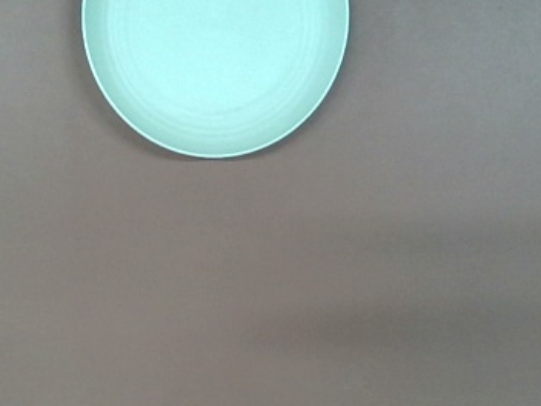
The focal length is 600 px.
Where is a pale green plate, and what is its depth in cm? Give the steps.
Position in the image: (215, 20)
Edge pixels: (82, 24), (349, 24)
Apparent size = 349 − 82 = 267 px
Actual size ≈ 22.5 cm
Distance = focal length × actual size / apparent size = 600 × 22.5 / 267 = 50.6 cm
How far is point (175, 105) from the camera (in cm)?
53.2
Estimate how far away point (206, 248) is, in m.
0.57
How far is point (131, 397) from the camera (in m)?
0.61
